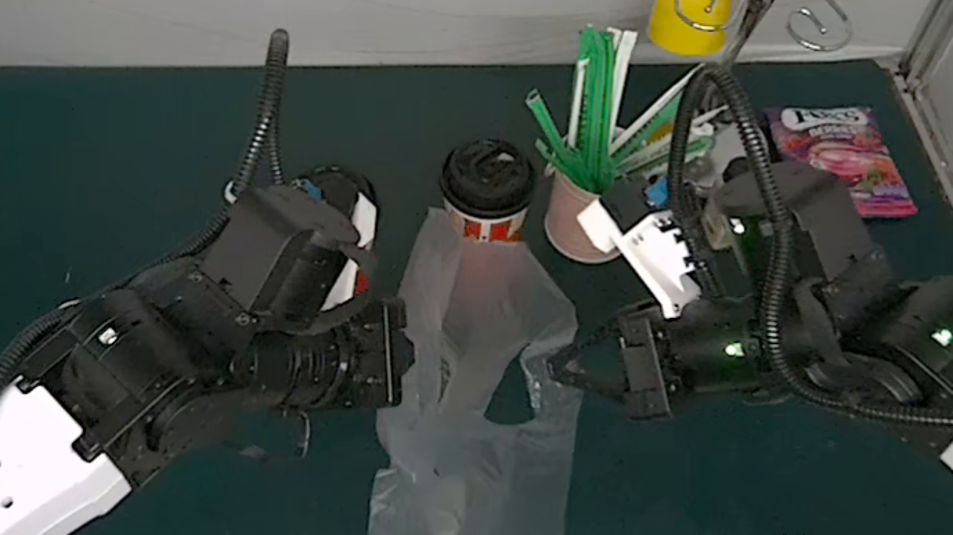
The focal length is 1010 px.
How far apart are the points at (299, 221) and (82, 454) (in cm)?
14.9
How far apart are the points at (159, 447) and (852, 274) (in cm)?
36.9
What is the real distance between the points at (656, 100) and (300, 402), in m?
0.562
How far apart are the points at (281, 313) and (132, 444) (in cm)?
10.8
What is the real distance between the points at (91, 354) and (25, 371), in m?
0.031
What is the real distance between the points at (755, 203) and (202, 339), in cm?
30.5
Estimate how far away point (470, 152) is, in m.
0.922
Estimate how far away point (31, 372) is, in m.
0.470
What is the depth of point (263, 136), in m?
0.520
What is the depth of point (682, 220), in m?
0.634
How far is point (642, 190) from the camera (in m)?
0.650
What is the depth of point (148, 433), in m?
0.467
